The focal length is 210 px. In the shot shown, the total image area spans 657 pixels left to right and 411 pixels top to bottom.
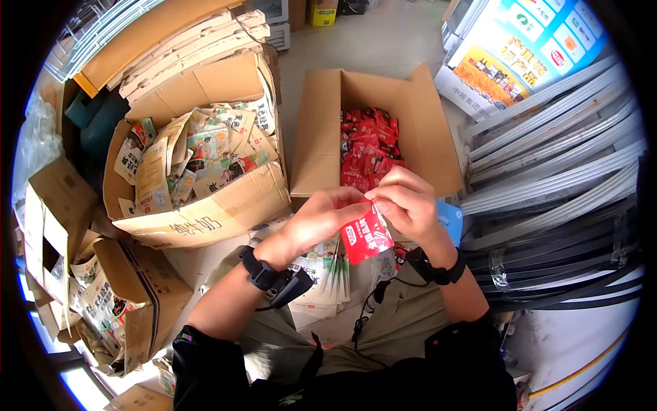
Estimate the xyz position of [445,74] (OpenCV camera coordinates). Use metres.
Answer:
(0.683, -0.781, 0.953)

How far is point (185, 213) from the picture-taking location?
391 mm

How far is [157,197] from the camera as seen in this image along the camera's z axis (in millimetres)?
502

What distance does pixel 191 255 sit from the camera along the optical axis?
2.446 feet

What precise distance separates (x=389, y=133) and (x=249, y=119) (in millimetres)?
582

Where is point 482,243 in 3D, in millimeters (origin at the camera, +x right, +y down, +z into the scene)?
(683, 182, 768)

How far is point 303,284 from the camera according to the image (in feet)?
0.94

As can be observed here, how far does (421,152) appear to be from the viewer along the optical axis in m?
0.65

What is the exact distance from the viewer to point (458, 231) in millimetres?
769

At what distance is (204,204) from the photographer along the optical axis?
0.39m

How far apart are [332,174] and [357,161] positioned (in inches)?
7.91

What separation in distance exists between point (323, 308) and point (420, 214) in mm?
658

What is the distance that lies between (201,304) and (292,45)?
5.883ft

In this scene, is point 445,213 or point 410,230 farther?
point 445,213

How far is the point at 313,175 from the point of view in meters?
0.60

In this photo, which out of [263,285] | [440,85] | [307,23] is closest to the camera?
[263,285]

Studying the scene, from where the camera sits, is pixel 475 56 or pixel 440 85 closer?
pixel 475 56

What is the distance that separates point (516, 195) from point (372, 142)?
0.69 m

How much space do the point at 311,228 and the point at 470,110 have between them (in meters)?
1.38

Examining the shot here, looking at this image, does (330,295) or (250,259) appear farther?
(330,295)

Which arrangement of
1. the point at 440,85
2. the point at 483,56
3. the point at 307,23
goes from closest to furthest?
the point at 483,56, the point at 440,85, the point at 307,23

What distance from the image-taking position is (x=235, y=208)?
485mm

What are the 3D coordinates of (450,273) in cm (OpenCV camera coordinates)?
(18.0, 10.6, 27.1)
